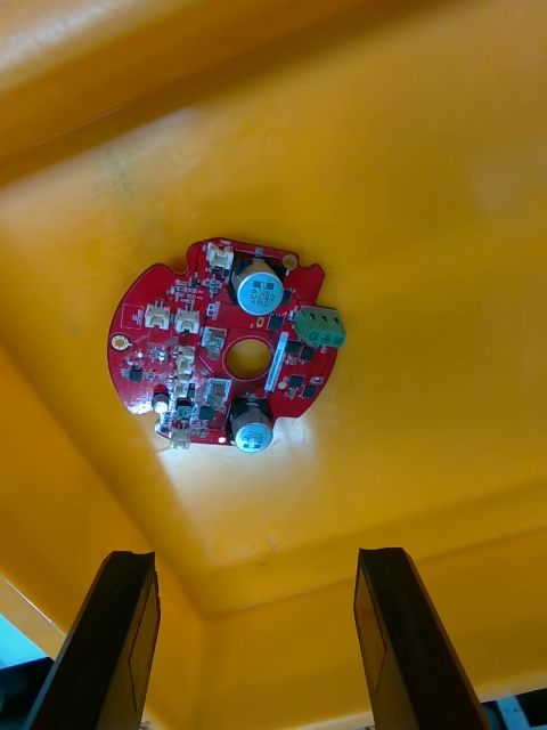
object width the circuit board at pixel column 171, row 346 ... 8.5 cm
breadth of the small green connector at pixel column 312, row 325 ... 2.0 cm
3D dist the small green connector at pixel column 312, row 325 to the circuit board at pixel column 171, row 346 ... 5.3 cm
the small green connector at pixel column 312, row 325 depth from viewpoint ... 16.5 cm
